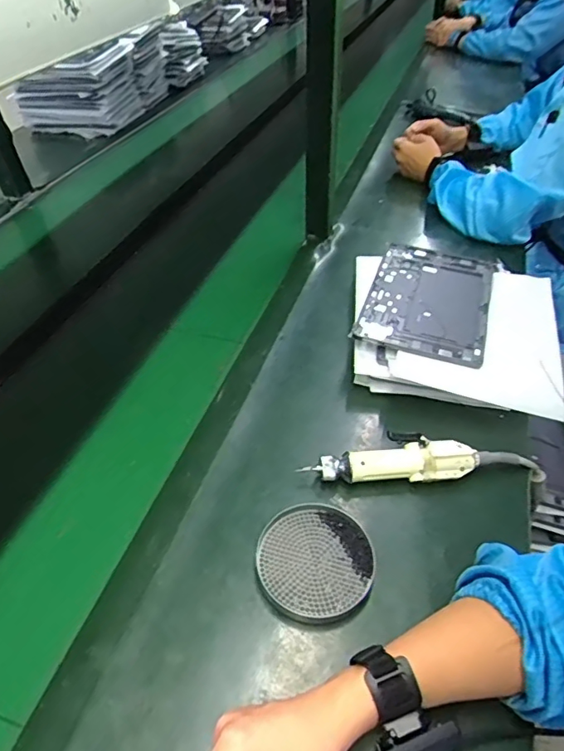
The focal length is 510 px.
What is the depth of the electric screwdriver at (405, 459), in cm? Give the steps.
Opposite edges: (295, 470), (542, 470)
Real size parallel to the image plane ≈ 28.3 cm
Apparent size = 542 - 295 = 247 px
Distance = focal length × real size / apparent size = 510 × 28.3 / 247 = 58.4 cm
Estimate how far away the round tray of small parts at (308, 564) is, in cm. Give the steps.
Opposite edges: (254, 564), (376, 564)
Real size parallel to the image plane ≈ 12.1 cm
Apparent size = 376 - 254 = 122 px
Distance = focal length × real size / apparent size = 510 × 12.1 / 122 = 50.6 cm
